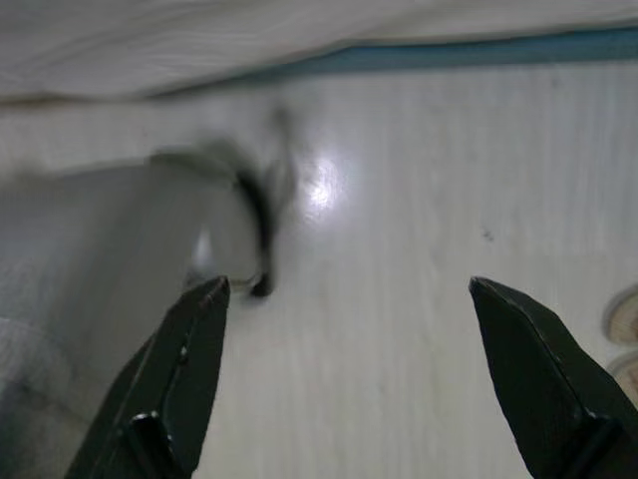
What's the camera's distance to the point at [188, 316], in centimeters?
roughly 8.7 centimeters

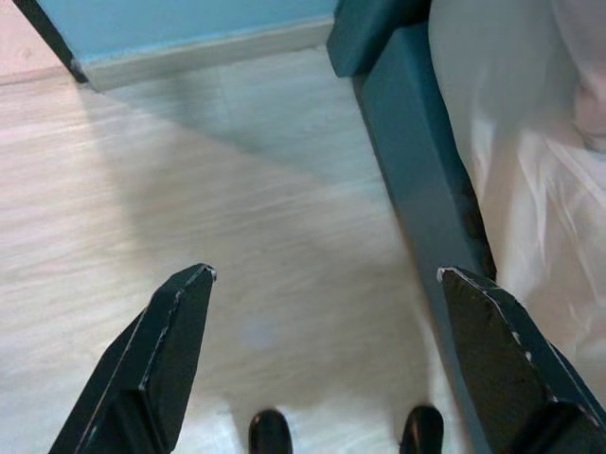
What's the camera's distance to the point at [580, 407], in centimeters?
roughly 6.4 centimeters

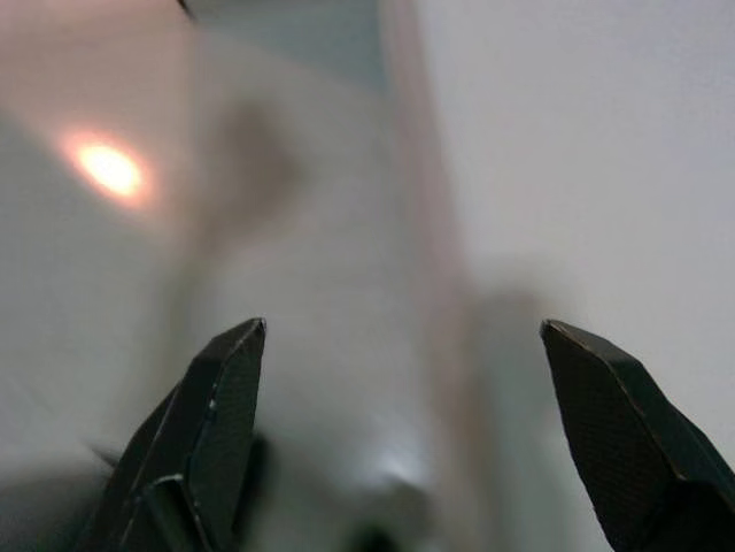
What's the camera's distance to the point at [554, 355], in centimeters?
roughly 10.5 centimeters

